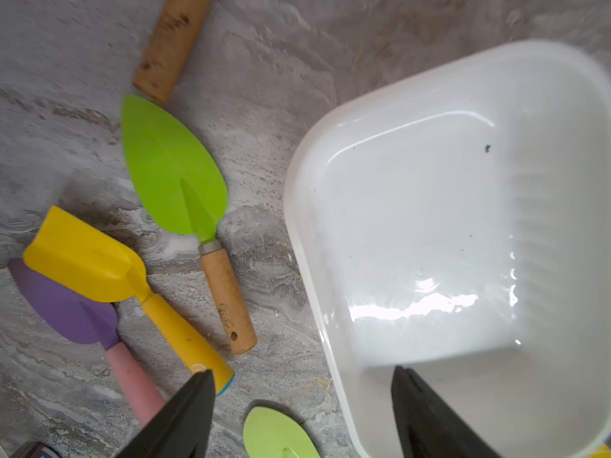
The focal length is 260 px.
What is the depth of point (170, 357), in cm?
25.9
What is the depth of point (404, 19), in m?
0.165
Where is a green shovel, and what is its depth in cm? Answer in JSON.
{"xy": [173, 170], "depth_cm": 19.6}
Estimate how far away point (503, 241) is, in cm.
19.1
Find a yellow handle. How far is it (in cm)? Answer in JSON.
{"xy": [189, 344], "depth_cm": 22.3}
